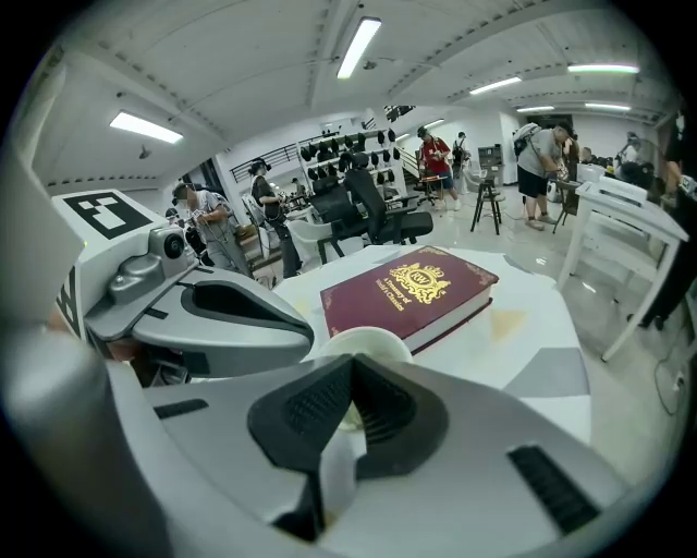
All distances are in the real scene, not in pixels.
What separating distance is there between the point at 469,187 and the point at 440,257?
2180 mm

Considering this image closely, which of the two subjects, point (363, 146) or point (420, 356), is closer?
point (420, 356)

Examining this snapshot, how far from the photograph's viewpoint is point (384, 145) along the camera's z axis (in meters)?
2.89

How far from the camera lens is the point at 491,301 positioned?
19.7 cm

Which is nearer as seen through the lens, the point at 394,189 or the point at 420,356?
the point at 420,356

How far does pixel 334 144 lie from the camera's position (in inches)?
103.05

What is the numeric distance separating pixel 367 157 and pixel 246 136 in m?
3.25

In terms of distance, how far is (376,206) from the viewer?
4.539ft

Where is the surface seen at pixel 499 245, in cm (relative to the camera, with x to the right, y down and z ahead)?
(161.4, -32.0, 147.6)

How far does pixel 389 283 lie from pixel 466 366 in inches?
5.63

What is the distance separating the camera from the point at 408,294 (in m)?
0.20

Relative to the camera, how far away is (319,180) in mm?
2023

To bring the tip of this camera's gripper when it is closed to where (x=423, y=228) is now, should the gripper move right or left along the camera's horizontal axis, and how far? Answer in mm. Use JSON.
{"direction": "right", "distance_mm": 554}

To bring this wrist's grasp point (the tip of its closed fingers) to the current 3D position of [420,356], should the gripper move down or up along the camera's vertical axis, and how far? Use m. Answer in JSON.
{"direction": "down", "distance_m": 0.048}

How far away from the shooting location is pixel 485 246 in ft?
5.06

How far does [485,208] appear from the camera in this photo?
8.019ft

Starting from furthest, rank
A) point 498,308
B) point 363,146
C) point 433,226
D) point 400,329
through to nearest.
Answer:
point 363,146
point 433,226
point 498,308
point 400,329

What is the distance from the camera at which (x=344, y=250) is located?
1311mm

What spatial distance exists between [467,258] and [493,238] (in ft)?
6.57

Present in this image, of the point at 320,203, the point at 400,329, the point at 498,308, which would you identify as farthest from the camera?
the point at 320,203

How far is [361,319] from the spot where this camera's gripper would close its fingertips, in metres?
0.09

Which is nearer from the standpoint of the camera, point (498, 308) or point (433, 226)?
point (498, 308)

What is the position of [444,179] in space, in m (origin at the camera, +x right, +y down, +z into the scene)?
(1.635, -1.734, 2.532)

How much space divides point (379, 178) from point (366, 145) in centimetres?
74.3

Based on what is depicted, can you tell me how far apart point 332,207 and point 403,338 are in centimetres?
206.0

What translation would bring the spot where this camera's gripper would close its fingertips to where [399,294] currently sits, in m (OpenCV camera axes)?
(0.063, -0.027, 0.098)

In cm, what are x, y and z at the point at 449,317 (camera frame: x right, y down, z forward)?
(10.7, 5.0, 17.0)
